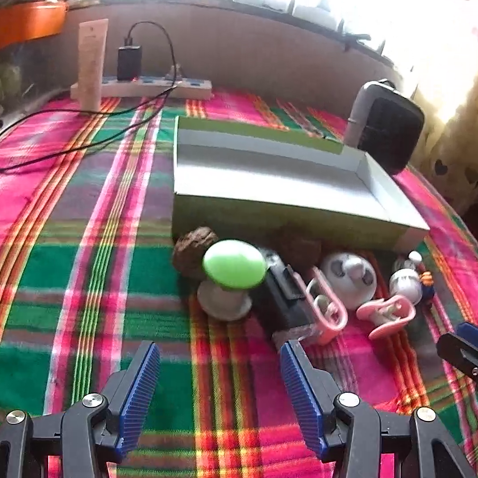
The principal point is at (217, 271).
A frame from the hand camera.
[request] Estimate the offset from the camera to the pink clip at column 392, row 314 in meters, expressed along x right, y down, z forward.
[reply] (0.121, 0.027, 0.165)
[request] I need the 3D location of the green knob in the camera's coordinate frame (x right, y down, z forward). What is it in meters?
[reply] (0.007, -0.006, 0.141)
